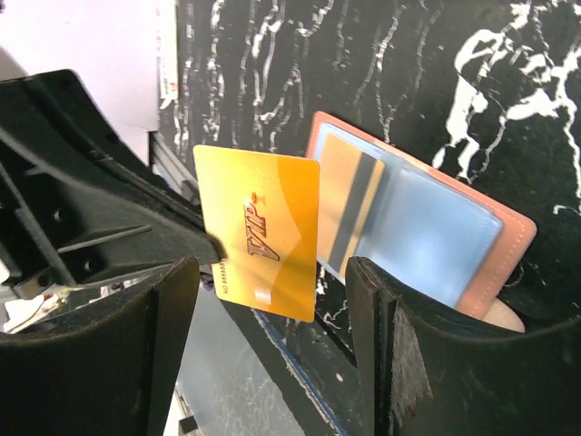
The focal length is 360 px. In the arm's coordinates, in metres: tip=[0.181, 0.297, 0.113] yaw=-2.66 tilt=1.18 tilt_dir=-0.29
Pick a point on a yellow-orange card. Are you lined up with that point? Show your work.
Yellow-orange card: pixel (259, 197)
Spot straight below the gripper: (292, 258)
Offset right in the image ≈ -0.003 m
Offset up in the image ≈ 0.026 m
Image right, in the arm's axes = (cos(yaw), sin(yaw)) = (cos(-2.66), sin(-2.66)) = (-0.886, -0.463)
Image up, in the arm's axes = (-sin(yaw), cos(yaw)) = (0.463, -0.886)
Move = offset right × image right + offset up × image up = -0.003 × (-0.886, -0.463) + 0.026 × (0.463, -0.886) = (0.015, -0.022) m
New position = tip + move = (0.181, 0.297) + (0.015, -0.022) = (0.196, 0.275) m
Length of the move = √(0.015² + (-0.022)²) = 0.027 m
Lined up (within 0.02 m)? 0.027 ≥ 0.02, so no
